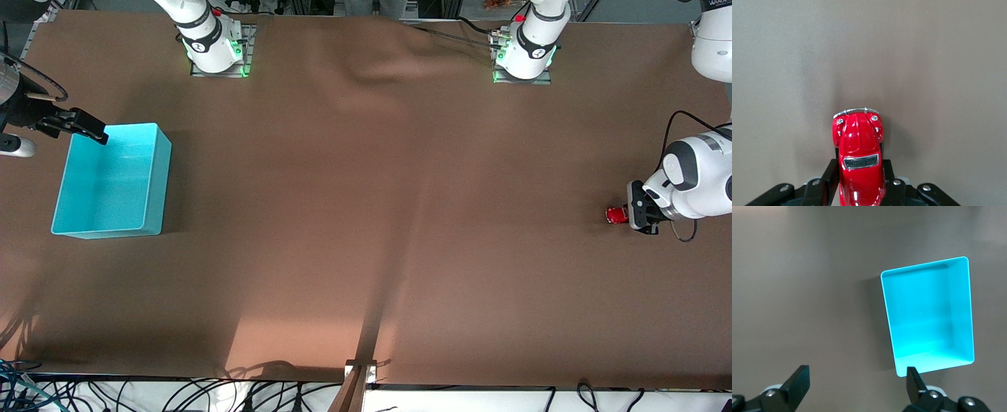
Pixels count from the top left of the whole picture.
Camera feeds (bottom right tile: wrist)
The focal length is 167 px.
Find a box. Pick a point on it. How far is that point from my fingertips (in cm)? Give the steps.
Where the fingertips would meet: pixel (859, 370), depth ≈ 16.4 cm
Box: pixel (928, 320), depth ≈ 55.2 cm
Forward = object depth - fingertip depth = 55.2 - 16.4 = 38.8 cm
Right of the fingertips ≈ 20.2 cm
Down from the fingertips ≈ -2.4 cm
Distance = √(forward² + right² + down²) = √(38.8² + 20.2² + (-2.4)²) = 43.8 cm
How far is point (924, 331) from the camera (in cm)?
55.7
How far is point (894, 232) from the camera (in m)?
0.487
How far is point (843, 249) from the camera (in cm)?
48.5
